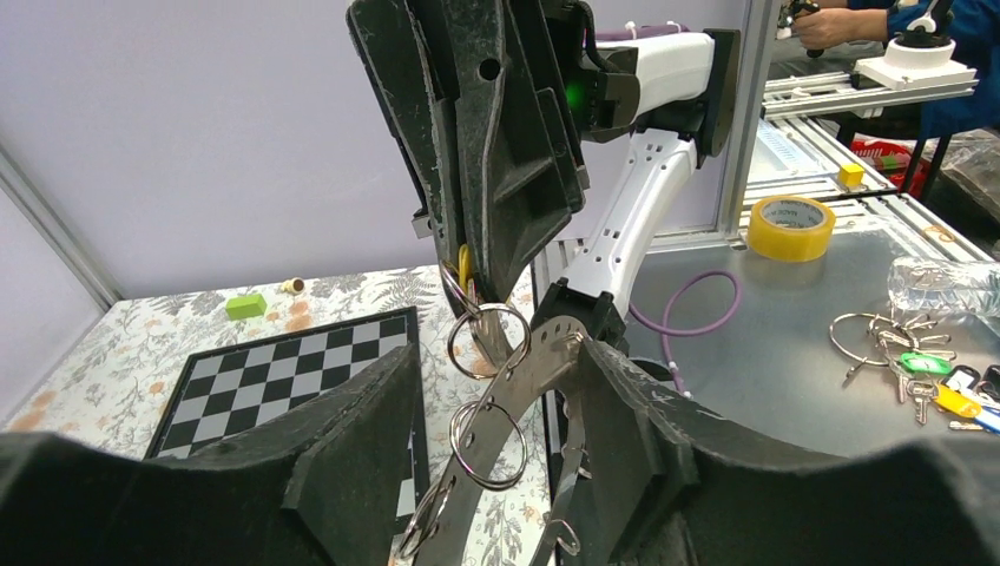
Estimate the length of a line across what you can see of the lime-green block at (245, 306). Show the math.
Physical span: about 5.9 cm
Opposite edges: (227, 310), (265, 303)
Span in pixels = sqrt((265 - 227)^2 + (310 - 303)^2) = 39 px
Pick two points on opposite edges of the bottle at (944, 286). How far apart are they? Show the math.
Physical span: about 5.9 cm
Opposite edges: (942, 313), (946, 261)
Span in pixels = sqrt((946 - 942)^2 + (313 - 261)^2) = 52 px
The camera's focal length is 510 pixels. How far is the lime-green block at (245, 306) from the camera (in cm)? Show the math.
Depth = focal length * physical span / span in pixels = 510 * 5.9 / 39 = 77.2 cm
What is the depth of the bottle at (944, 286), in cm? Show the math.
Depth = focal length * physical span / span in pixels = 510 * 5.9 / 52 = 57.9 cm
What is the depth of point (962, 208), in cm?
180.9
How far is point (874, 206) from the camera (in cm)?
77.5
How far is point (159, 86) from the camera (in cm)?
66.5
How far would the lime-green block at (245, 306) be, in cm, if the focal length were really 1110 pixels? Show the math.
Depth = focal length * physical span / span in pixels = 1110 * 5.9 / 39 = 167.9 cm
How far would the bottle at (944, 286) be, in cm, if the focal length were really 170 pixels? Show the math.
Depth = focal length * physical span / span in pixels = 170 * 5.9 / 52 = 19.3 cm
